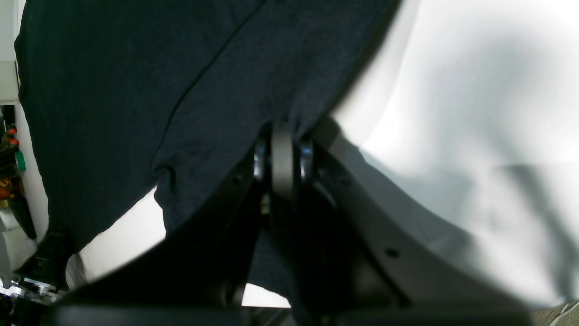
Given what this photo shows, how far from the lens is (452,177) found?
0.313ft

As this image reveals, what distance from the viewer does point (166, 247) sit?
0.06 m

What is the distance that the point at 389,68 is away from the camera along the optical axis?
0.320 ft

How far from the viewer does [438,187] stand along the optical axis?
0.313 feet

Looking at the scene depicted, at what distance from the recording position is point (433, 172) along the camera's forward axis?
0.10 m

